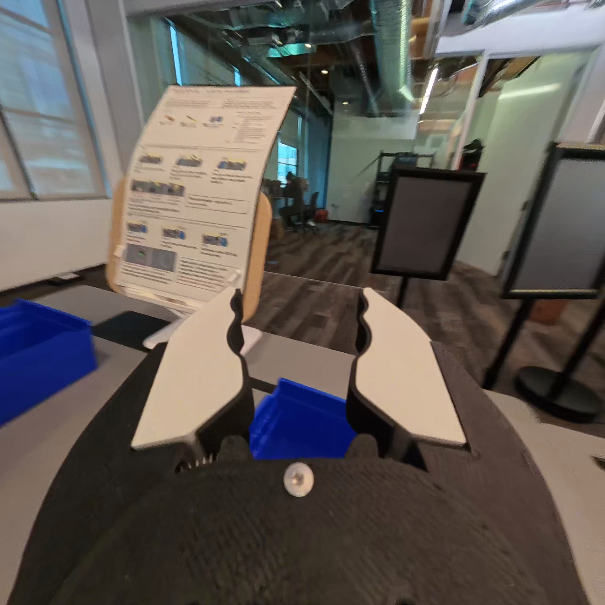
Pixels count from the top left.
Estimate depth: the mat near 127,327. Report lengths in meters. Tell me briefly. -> Looks like 0.629 meters.
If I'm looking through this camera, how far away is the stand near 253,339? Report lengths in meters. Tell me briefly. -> About 0.607 meters.
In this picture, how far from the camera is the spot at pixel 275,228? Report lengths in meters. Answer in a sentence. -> The spot at pixel 275,228 sits about 4.875 meters away.
